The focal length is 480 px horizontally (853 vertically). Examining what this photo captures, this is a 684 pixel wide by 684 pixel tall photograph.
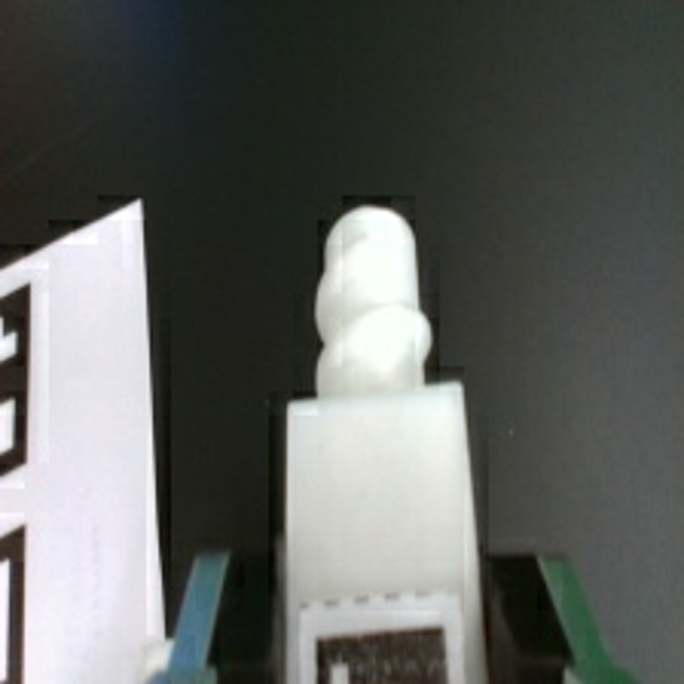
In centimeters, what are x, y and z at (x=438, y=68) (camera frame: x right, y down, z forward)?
(4.2, -6.9, 22.1)

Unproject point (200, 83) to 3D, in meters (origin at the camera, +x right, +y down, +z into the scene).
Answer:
(-0.071, -0.068, 0.233)

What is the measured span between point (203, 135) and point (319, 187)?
58 millimetres

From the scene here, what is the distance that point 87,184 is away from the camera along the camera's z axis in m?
0.22

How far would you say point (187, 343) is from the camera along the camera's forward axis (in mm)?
195

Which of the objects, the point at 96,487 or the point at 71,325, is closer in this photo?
the point at 96,487

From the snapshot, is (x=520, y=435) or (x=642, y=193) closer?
(x=520, y=435)

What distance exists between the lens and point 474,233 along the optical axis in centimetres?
19.7

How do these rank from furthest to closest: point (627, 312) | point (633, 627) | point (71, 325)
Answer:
1. point (71, 325)
2. point (627, 312)
3. point (633, 627)

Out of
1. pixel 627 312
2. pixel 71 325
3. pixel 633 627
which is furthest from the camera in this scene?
pixel 71 325

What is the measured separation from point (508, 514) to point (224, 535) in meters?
0.10

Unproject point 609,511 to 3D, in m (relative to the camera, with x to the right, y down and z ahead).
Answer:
(0.088, 0.033, 0.163)

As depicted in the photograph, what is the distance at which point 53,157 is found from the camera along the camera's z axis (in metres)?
0.23

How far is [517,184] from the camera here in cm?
20.1

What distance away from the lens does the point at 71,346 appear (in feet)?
0.66

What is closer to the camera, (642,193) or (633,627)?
(633,627)

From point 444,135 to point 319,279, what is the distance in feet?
0.22

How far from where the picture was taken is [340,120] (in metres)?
0.22

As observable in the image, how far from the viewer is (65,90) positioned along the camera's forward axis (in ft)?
0.79

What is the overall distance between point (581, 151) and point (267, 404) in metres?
0.14

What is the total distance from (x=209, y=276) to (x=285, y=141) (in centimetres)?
4.9

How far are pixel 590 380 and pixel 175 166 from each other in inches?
7.10

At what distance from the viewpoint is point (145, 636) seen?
0.17 m
